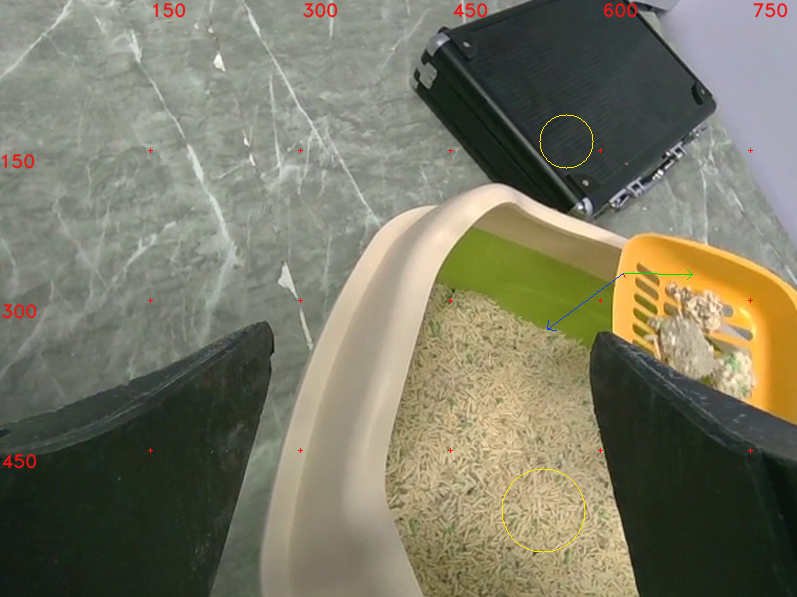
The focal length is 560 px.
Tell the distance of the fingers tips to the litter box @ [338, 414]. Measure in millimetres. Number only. 125
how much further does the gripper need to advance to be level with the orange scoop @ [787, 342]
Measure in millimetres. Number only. 74
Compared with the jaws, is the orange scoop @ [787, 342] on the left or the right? right
